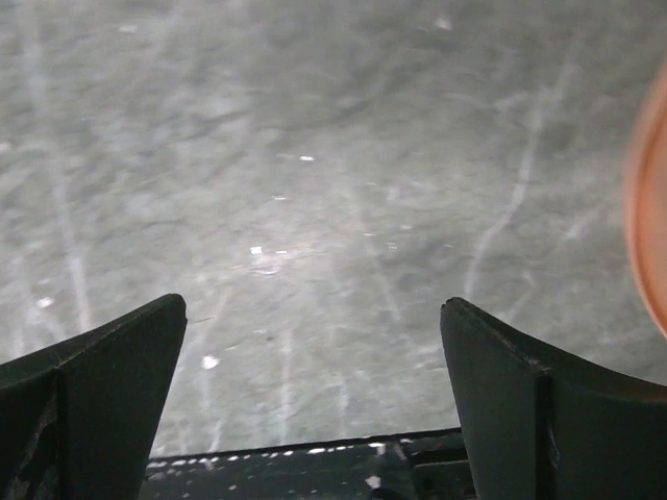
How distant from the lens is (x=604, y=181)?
0.635 ft

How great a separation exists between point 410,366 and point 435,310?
38 millimetres

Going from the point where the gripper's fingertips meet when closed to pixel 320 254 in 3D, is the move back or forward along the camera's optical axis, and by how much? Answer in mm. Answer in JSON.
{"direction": "forward", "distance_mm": 80}

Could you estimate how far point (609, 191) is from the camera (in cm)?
19.5

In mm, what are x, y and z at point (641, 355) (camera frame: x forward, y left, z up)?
(227, -155, -53)

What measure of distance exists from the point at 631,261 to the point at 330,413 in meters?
0.180

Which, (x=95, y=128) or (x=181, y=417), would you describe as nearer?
(x=95, y=128)

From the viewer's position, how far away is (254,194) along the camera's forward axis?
0.220 meters

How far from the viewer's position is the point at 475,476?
115 mm

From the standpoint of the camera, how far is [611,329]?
223 mm

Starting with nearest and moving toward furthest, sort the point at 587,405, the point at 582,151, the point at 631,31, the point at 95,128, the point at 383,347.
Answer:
1. the point at 587,405
2. the point at 631,31
3. the point at 582,151
4. the point at 95,128
5. the point at 383,347

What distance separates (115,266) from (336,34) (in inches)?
6.75

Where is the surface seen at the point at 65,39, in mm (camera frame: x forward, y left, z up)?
(202, 122, 96)

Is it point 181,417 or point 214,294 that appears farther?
point 181,417

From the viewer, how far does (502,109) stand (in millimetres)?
188

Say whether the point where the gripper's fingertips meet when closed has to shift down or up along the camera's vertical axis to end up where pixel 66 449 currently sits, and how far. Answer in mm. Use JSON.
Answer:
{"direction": "down", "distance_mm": 19}

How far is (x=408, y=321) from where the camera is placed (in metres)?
0.239

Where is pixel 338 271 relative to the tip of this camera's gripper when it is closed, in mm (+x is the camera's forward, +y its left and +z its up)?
(83, -9, 7)

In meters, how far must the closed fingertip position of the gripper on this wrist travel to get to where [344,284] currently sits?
0.087

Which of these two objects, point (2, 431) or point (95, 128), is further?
point (95, 128)

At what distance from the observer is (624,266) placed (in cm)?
20.8

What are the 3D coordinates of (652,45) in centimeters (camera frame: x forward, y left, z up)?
(17.0, -12.1, 7.8)

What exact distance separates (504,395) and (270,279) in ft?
0.531

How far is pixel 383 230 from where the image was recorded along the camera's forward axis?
0.219 metres

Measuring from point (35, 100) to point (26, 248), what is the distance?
88 mm

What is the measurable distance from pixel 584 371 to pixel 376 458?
23.0 centimetres

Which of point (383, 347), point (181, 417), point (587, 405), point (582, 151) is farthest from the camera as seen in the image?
point (181, 417)
